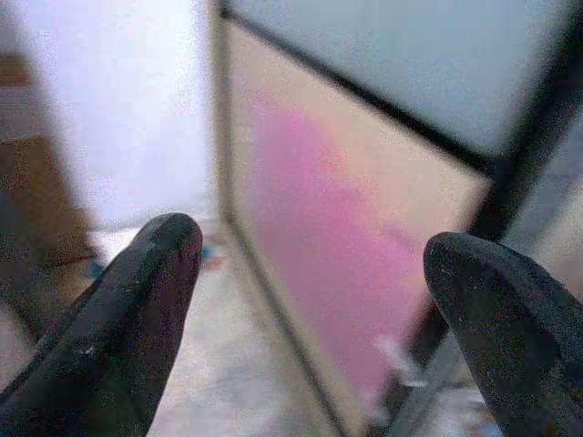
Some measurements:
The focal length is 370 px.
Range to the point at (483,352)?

About 7.8 cm from the camera.

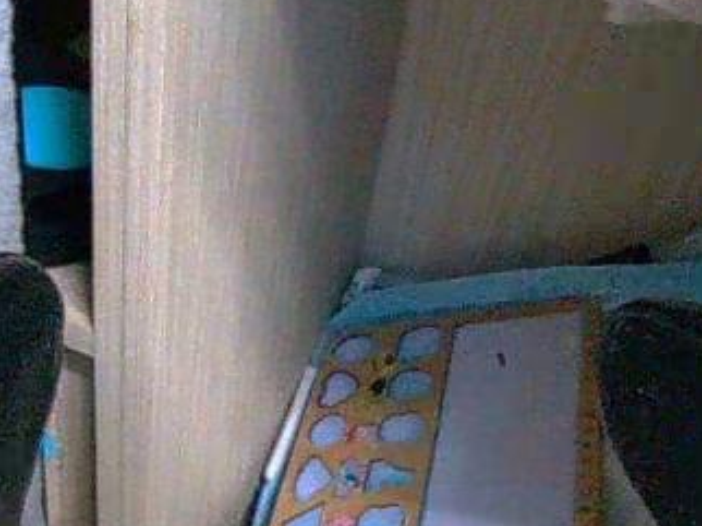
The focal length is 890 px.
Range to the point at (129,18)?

About 29.0 cm from the camera.

